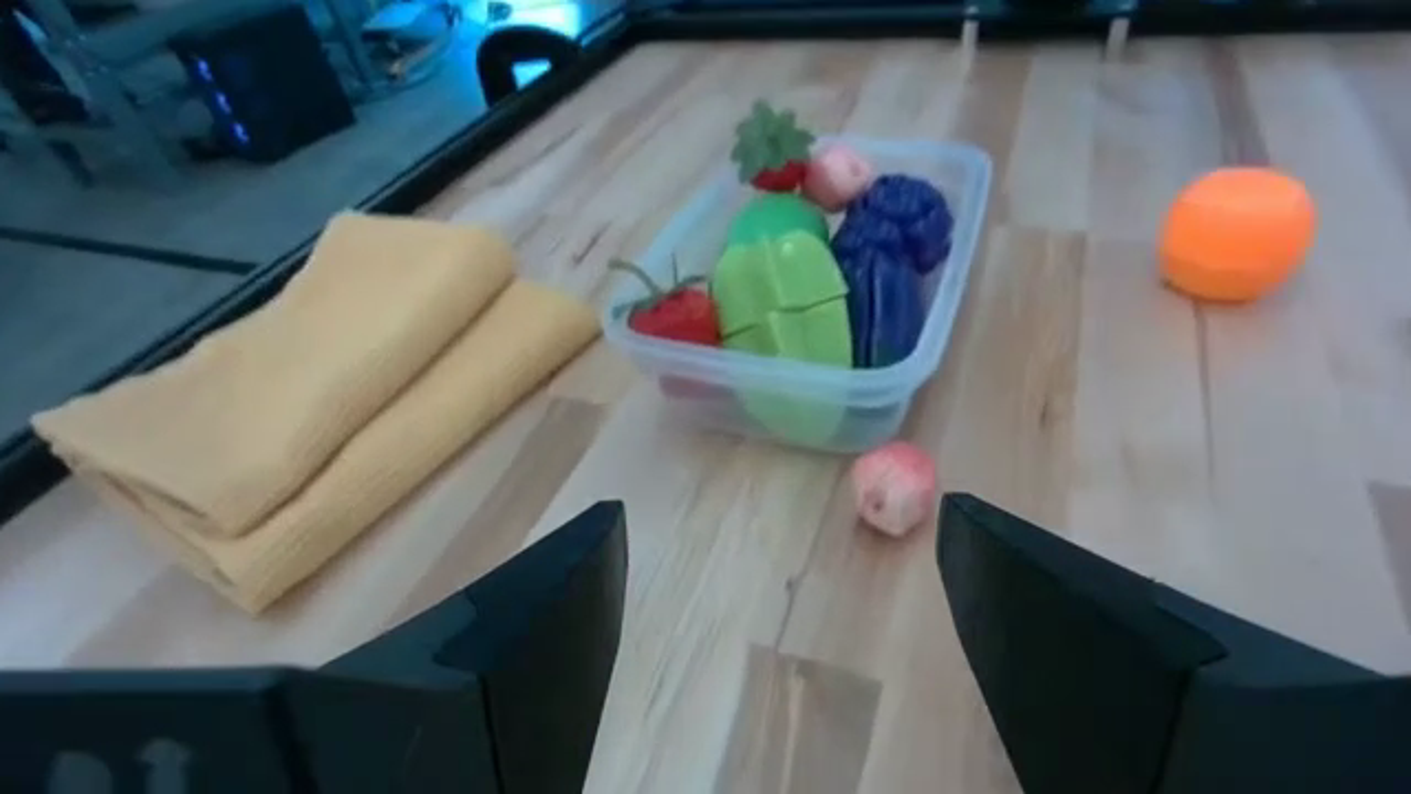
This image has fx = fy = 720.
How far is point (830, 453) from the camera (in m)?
0.270
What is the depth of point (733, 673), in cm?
21.1
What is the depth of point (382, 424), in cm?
28.8
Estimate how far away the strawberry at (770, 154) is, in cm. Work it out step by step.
True size ~ 3.5 cm
Edges: (763, 190), (779, 112)
Size in pixels = sqrt((779 - 763)**2 + (190 - 112)**2) = 80 px
Distance = focal length * true size / size in pixels = 720 * 3.5 / 80 = 31.5 cm
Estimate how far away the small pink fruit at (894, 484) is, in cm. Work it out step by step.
True size ~ 3.0 cm
Edges: (894, 442), (894, 534)
Size in pixels = 534 - 442 = 92 px
Distance = focal length * true size / size in pixels = 720 * 3.0 / 92 = 23.5 cm
